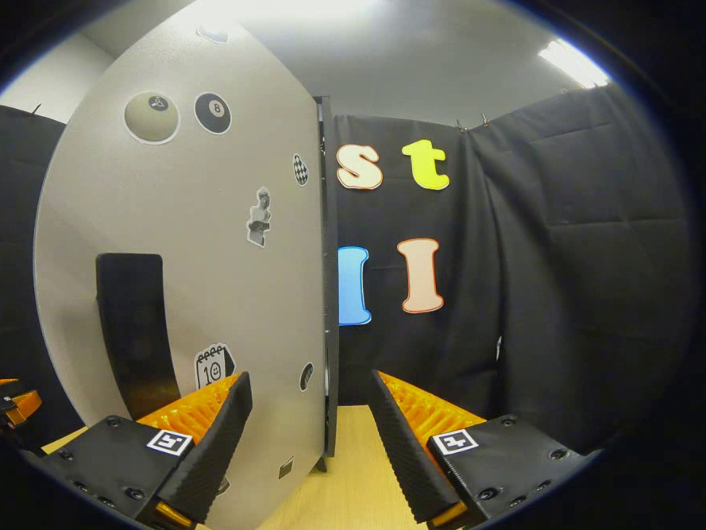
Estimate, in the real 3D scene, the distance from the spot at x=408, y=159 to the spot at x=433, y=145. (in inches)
7.4 in.
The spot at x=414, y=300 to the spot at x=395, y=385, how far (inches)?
31.8 in.
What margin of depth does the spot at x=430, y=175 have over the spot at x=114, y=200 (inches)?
36.4 in.
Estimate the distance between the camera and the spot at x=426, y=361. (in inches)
34.9 in.
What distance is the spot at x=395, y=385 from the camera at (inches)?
4.9 in.
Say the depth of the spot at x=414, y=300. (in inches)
35.6 in.
